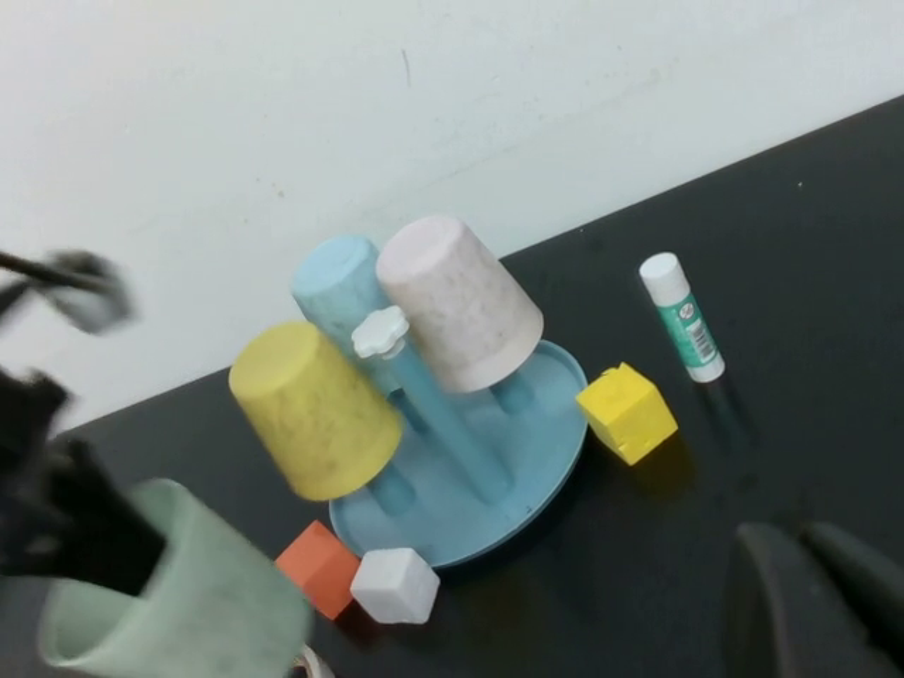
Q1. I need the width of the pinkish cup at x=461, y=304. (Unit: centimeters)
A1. That'd be about 5.6 cm.

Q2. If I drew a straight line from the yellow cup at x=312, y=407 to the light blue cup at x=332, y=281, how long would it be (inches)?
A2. Somewhere around 3.3 in.

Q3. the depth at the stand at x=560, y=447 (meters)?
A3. 0.423 m, roughly.

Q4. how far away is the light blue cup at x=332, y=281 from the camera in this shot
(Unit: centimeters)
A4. Depth: 42.4 cm.

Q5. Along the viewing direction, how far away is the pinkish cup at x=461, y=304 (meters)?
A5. About 0.397 m from the camera.

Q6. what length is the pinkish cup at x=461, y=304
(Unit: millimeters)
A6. 87 mm.

